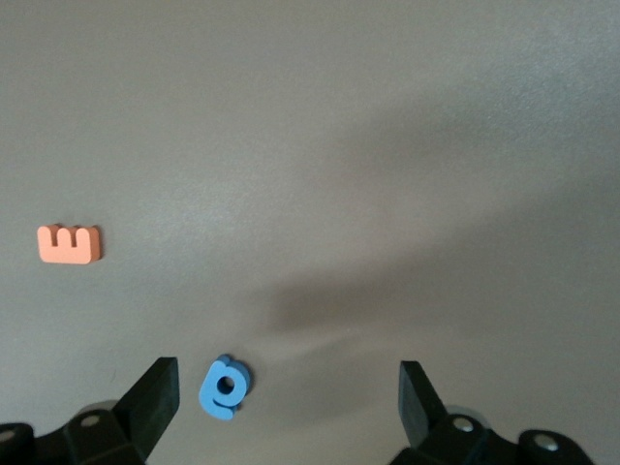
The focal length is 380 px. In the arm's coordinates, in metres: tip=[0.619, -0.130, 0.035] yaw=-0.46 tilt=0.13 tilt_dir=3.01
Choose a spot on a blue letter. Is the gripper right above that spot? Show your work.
Blue letter: at (225, 385)
Where the gripper would land: (303, 341)
Gap right in the image ≈ -0.045 m
Gap up in the image ≈ -0.028 m
Image right, in the arm's axes = (cos(yaw), sin(yaw)) = (cos(-0.46), sin(-0.46)) = (0.896, -0.444)
Image up, in the arm's axes = (-sin(yaw), cos(yaw)) = (0.444, 0.896)
Move = gap right × image right + gap up × image up = -0.045 × (0.896, -0.444) + (-0.028) × (0.444, 0.896) = (-0.053, -0.005) m
New position = tip + move = (0.619, -0.130) + (-0.053, -0.005) = (0.566, -0.135) m
Distance to move = √((-0.053)² + (-0.005)²) = 0.053 m
Lined up (within 0.02 m)? 0.053 ≥ 0.02, so no
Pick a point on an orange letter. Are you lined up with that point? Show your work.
Orange letter: at (69, 243)
Where the gripper would land: (303, 341)
Gap right in the image ≈ -0.127 m
Gap up in the image ≈ 0.054 m
Image right, in the arm's axes = (cos(yaw), sin(yaw)) = (cos(-0.46), sin(-0.46)) = (0.896, -0.444)
Image up, in the arm's axes = (-sin(yaw), cos(yaw)) = (0.444, 0.896)
Move = gap right × image right + gap up × image up = -0.127 × (0.896, -0.444) + 0.054 × (0.444, 0.896) = (-0.090, 0.105) m
New position = tip + move = (0.619, -0.130) + (-0.090, 0.105) = (0.529, -0.025) m
Distance to move = √((-0.090)² + 0.105²) = 0.138 m
Lined up (within 0.02 m)? 0.138 ≥ 0.02, so no
